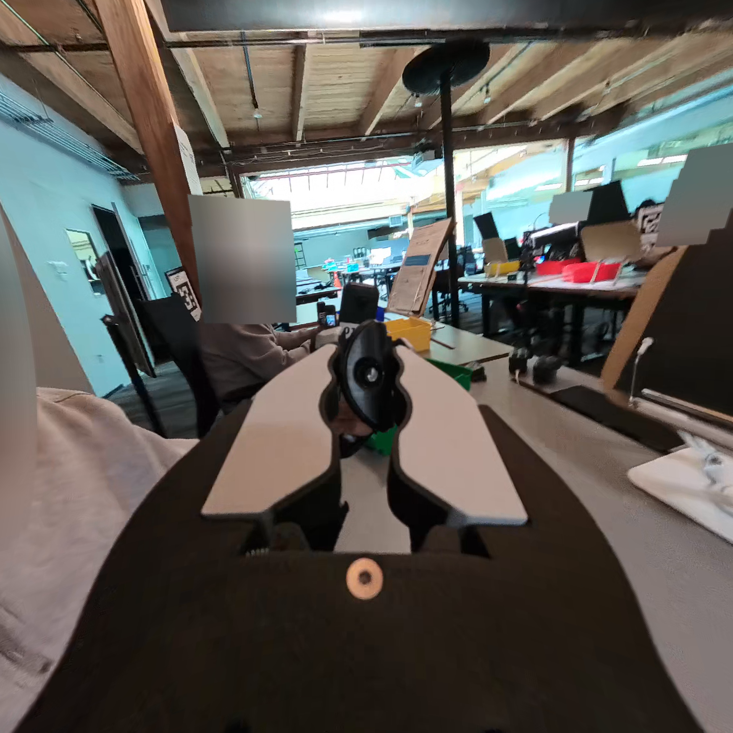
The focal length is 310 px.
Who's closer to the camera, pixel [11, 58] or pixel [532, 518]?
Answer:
pixel [532, 518]
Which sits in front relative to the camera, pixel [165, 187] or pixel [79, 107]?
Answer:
pixel [165, 187]
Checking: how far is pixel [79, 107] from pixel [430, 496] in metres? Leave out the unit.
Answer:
6.313
